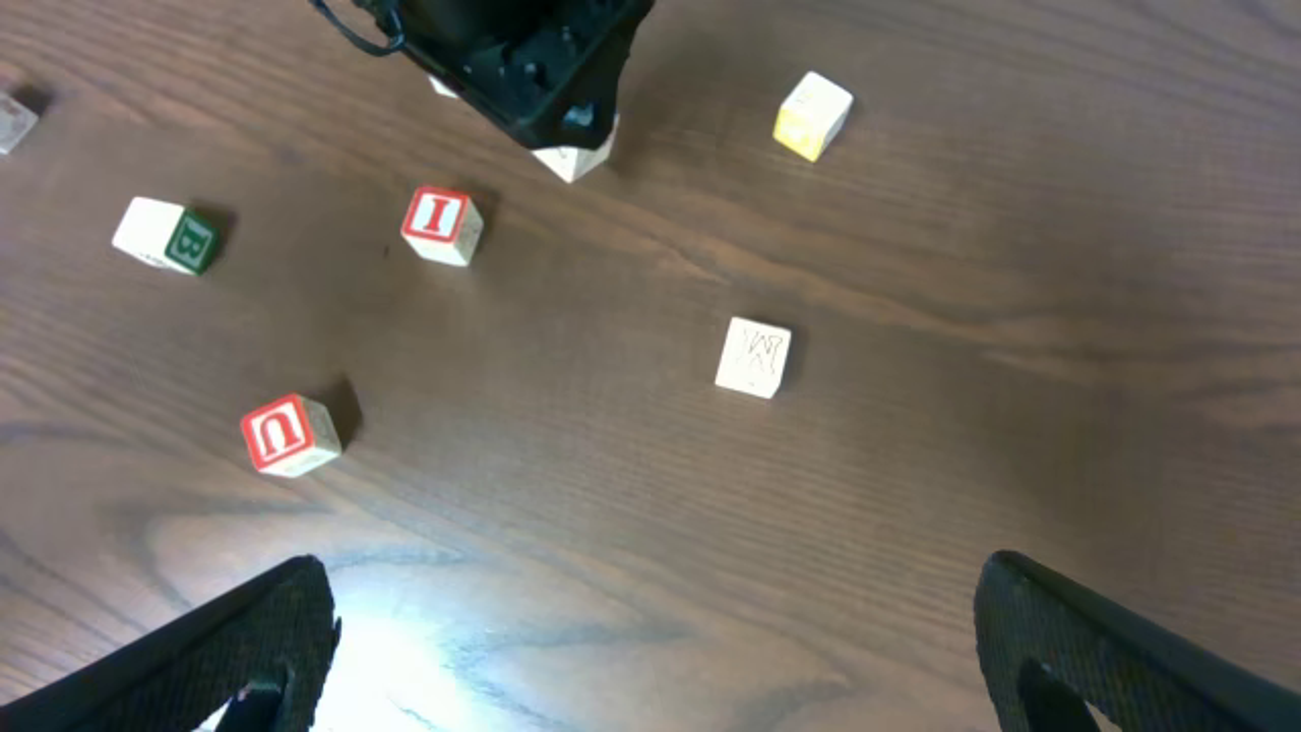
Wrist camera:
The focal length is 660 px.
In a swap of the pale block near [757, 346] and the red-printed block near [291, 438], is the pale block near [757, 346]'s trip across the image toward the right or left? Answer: left
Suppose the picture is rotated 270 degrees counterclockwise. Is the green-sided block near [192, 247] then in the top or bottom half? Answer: top
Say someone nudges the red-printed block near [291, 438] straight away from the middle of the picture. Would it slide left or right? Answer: left
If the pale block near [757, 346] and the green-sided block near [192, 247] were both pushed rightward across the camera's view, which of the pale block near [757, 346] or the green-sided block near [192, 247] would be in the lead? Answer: the pale block
